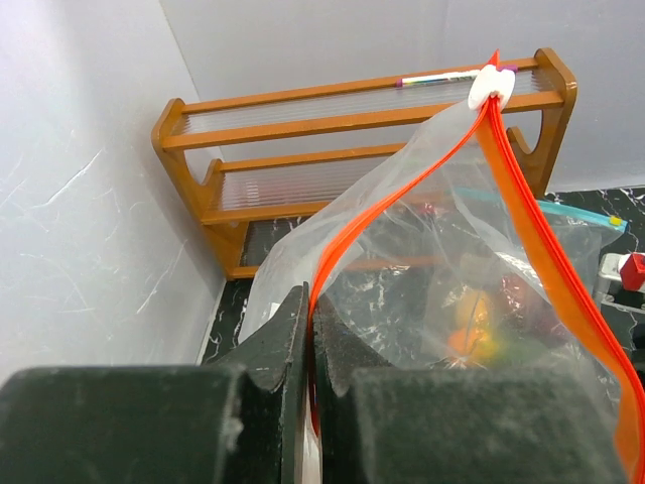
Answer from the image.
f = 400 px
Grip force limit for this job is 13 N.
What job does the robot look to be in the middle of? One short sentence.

It seems to be handling a clear zip bag, probably to open or close it.

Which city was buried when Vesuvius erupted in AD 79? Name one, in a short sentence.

Pompeii was buried by the eruption.

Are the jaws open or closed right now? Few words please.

Closed, or nearly so

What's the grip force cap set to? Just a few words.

13 N

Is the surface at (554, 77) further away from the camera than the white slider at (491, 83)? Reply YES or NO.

YES

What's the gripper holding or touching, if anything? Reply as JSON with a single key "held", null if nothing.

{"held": "clear plastic bag with an orange zip edge"}

